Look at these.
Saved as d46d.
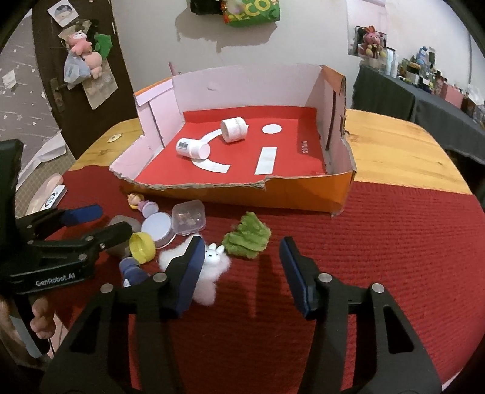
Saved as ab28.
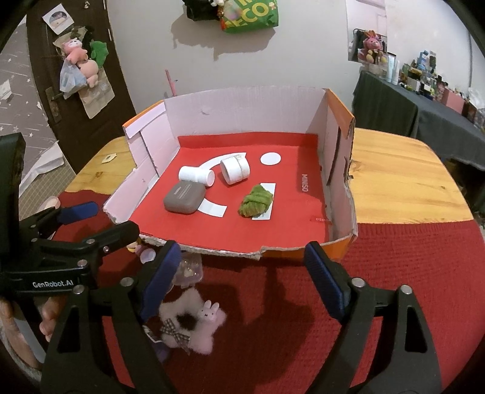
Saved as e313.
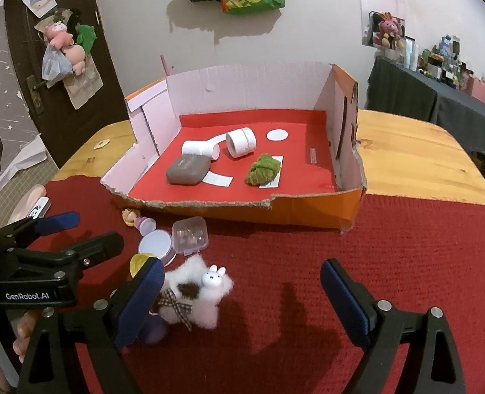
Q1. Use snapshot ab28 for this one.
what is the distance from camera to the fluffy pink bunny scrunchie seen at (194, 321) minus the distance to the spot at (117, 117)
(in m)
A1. -1.110 m

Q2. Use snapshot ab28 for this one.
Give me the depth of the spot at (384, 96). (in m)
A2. 0.625 m

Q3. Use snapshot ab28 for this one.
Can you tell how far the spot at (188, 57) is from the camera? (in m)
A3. 1.032 m

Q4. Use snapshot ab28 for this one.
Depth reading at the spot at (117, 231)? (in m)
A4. 0.118 m

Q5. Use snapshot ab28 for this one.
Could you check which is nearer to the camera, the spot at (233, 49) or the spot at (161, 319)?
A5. The spot at (161, 319)

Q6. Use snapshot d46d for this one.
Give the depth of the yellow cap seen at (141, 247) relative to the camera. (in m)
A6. 0.155 m

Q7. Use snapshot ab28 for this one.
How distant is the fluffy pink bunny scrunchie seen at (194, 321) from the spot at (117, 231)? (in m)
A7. 0.099 m

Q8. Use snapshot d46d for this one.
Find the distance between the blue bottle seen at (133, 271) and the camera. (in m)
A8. 0.129 m

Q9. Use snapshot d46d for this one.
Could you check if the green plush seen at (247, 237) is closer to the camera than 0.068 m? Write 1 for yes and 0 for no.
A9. 0

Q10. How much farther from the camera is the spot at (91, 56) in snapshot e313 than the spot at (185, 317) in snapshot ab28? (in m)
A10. 0.808 m

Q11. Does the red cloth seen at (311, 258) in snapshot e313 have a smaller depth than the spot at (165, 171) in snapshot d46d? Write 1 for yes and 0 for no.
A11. 1

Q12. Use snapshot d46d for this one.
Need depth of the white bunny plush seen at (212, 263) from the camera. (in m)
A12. 0.135 m

